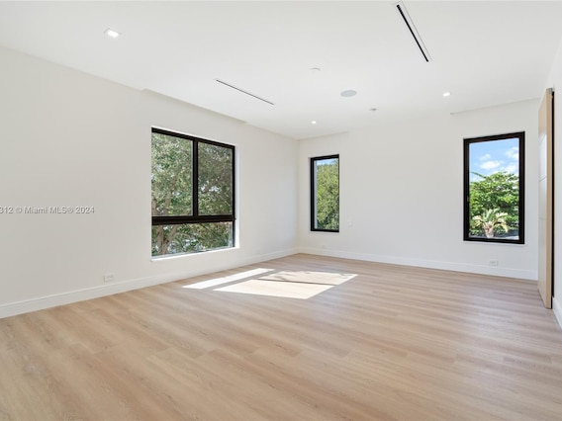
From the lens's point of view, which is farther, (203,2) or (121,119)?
(121,119)

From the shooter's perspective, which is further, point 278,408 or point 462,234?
point 462,234

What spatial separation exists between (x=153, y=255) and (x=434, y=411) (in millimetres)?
4133

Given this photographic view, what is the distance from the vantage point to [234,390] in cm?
211

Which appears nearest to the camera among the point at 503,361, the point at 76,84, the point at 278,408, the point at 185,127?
the point at 278,408

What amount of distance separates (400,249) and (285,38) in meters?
4.49

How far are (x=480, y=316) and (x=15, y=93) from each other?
5.43 metres

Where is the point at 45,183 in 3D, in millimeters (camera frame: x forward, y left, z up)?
(3718, 2663, 308)

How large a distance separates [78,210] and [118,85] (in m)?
1.73

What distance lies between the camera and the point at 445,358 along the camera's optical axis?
249 cm

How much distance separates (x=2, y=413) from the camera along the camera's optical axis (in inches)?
75.4

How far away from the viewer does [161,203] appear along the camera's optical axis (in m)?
4.97

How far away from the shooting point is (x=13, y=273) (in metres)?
3.49

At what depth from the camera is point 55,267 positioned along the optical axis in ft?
12.4

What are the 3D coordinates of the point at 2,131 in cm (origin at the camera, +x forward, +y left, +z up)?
(342, 289, 82)

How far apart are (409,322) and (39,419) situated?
2955 mm

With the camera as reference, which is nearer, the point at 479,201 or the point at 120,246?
the point at 120,246

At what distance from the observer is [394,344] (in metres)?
2.73

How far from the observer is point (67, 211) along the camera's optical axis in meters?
3.90

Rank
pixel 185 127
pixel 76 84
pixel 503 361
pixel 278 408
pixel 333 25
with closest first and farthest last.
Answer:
1. pixel 278 408
2. pixel 503 361
3. pixel 333 25
4. pixel 76 84
5. pixel 185 127

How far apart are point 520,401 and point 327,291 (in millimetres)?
2563

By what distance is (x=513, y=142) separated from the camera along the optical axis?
5.20 metres

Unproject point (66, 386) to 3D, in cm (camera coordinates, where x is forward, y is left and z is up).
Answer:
(216, 141, -116)
